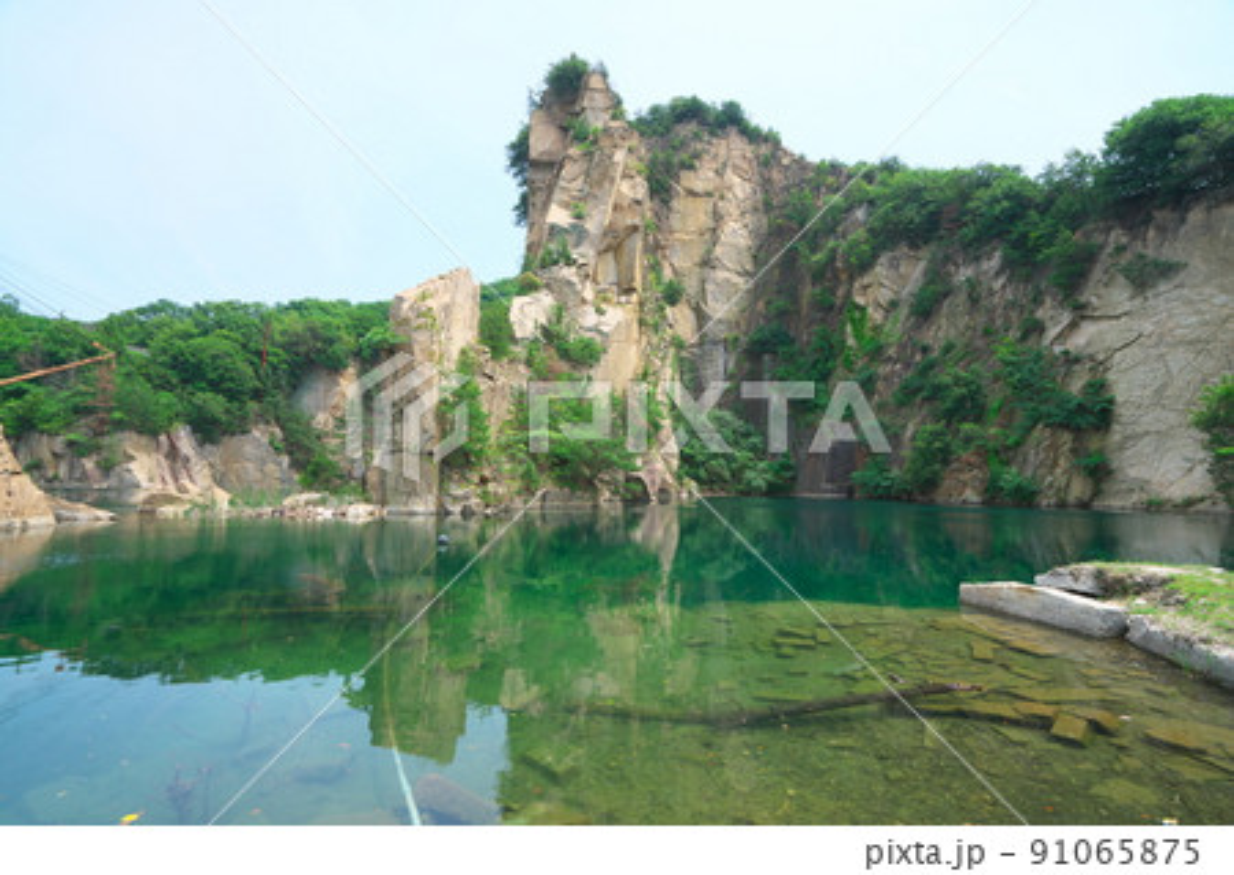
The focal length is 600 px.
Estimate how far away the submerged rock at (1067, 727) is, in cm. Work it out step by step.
Opposite edges: (1052, 722), (1089, 734)
True size: about 25.6 cm
Apparent size = sqrt((1089 - 1052)^2 + (734 - 722)^2) = 39 px
Distance = focal length * true size / apparent size = 600 * 25.6 / 39 = 393.8 cm
